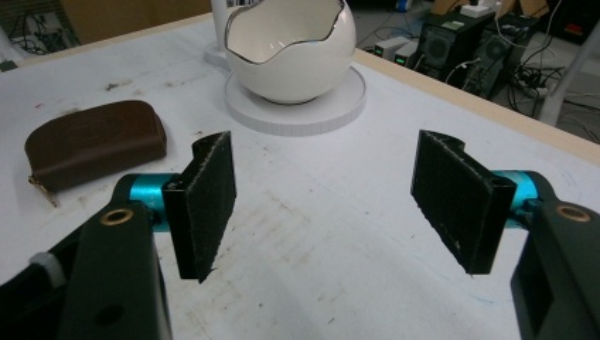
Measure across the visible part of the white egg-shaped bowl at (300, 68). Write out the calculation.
True size ≈ 12.4 cm
Edge pixels: (225, 51), (353, 51)
Apparent size = 353 − 225 = 128 px
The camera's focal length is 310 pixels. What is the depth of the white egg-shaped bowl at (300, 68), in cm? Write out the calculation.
Depth = focal length × true size / apparent size = 310 × 12.4 / 128 = 30.0 cm
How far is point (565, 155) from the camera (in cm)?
28.9
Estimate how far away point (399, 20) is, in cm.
246.3
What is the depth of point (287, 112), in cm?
32.2
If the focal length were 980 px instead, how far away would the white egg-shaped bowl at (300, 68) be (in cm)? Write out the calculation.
Depth = focal length × true size / apparent size = 980 × 12.4 / 128 = 94.9 cm
